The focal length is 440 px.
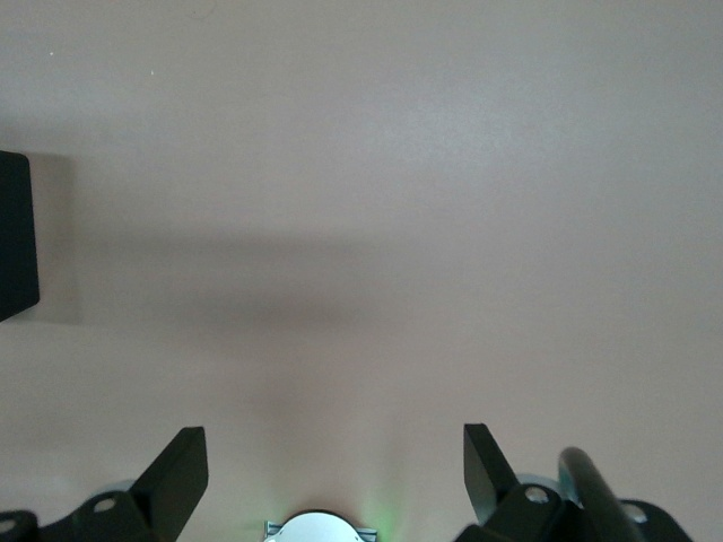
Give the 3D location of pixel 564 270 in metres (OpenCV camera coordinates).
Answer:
(0.279, -0.003, 0.608)

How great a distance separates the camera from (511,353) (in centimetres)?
63.8

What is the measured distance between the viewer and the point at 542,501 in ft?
0.329

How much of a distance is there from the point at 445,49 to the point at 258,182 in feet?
0.986

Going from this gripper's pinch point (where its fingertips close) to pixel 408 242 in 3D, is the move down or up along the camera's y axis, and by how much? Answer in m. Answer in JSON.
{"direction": "up", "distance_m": 0.102}

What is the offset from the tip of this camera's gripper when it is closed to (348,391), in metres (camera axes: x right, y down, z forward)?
(-0.013, 0.120, 0.498)

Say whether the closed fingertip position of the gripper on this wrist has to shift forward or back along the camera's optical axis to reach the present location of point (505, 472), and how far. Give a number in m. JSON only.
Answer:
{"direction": "back", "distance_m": 0.049}

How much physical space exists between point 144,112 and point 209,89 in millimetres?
97

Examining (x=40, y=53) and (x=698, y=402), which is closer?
(x=40, y=53)

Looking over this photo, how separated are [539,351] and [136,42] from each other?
698 millimetres

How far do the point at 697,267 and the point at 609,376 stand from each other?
19.4 centimetres

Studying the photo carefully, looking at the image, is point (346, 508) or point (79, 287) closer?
point (79, 287)

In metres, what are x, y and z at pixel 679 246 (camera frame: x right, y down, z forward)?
(0.432, -0.036, 0.593)

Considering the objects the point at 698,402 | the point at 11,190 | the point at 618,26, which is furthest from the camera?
the point at 698,402

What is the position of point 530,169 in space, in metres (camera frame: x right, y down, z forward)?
(0.222, -0.137, 0.581)

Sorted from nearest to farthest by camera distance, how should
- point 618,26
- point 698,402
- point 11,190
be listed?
point 618,26, point 11,190, point 698,402

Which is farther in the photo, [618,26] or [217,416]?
[217,416]

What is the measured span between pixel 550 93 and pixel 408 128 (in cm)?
18.7

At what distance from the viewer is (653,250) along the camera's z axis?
59.6cm

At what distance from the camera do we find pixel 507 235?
601 mm

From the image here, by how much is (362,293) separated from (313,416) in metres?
0.212

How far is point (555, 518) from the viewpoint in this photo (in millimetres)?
96

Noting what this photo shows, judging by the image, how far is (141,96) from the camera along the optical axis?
58.2 centimetres

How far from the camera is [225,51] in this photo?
1.856 ft

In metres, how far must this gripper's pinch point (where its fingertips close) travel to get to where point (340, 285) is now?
0.466

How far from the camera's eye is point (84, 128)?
23.39 inches

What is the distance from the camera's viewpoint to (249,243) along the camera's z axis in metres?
0.620
